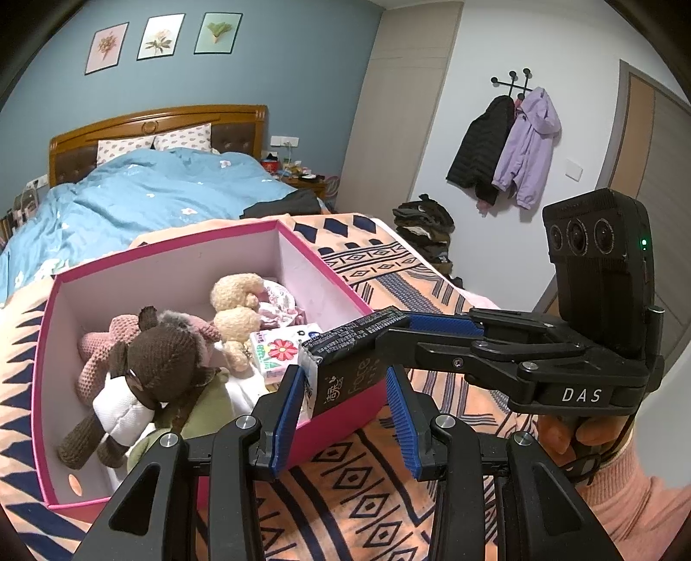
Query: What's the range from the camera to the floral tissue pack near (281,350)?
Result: Approx. 23.3 cm
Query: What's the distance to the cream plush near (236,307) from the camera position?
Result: Approx. 27.8 cm
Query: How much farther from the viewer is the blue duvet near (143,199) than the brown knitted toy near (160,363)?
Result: Approx. 63.0 cm
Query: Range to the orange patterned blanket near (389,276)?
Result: Approx. 47.2 cm
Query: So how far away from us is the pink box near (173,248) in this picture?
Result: Approx. 24.1 cm
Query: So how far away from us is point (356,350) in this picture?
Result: Approx. 11.9 cm
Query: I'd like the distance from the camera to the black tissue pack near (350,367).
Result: Approx. 12.2 cm
